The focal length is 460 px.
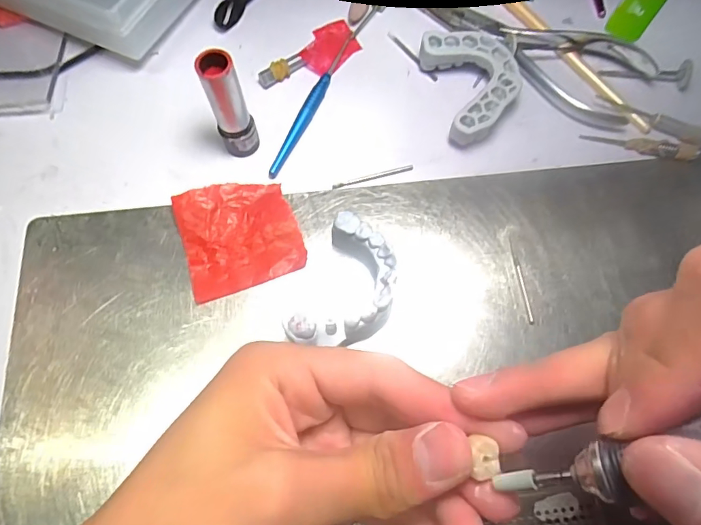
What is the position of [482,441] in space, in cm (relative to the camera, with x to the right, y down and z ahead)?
(3.9, 5.3, 13.5)

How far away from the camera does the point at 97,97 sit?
0.26m

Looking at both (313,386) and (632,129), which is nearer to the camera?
(313,386)

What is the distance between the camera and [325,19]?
0.28 meters

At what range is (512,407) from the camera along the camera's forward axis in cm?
13.4

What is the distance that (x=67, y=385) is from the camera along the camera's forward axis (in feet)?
0.68

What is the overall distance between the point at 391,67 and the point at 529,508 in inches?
9.23

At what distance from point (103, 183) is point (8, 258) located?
58mm

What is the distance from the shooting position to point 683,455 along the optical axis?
93mm

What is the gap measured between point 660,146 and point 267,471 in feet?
0.83

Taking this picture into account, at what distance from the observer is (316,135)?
0.26 metres

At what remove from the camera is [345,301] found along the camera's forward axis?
215 millimetres

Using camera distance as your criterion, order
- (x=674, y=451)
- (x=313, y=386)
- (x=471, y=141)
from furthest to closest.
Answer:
(x=471, y=141) > (x=313, y=386) > (x=674, y=451)

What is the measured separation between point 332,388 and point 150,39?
0.727 ft

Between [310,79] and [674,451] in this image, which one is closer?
[674,451]

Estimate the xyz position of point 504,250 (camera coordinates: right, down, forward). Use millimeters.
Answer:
(77, -6, 228)

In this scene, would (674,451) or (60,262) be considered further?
(60,262)

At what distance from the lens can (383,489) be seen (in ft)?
0.45

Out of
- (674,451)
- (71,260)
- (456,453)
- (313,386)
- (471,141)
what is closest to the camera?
(674,451)

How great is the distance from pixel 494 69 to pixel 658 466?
0.692 feet

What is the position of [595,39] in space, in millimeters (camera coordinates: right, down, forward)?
(141, -128, 262)

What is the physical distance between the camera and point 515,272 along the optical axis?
0.22 metres

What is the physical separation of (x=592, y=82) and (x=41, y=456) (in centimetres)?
33.8
